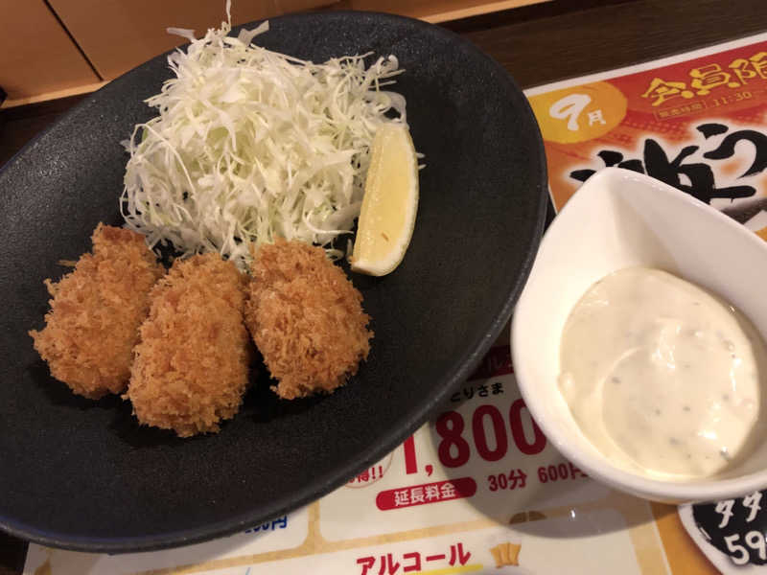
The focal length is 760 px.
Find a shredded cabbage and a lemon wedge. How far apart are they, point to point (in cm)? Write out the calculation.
Shredded cabbage: pixel (254, 147), depth ≈ 29.8 cm
Lemon wedge: pixel (387, 202), depth ≈ 28.6 cm
Gap across the image ≈ 5.7 cm
Depth gap = 29.8 − 28.6 = 1.2 cm
Total distance = √(gap across the image² + depth gap²) = √(5.7² + 1.2²) = 5.8 cm
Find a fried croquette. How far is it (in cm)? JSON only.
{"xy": [193, 349], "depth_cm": 25.5}
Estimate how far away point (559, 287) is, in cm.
25.0
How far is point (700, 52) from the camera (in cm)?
34.4
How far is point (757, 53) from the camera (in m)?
0.335
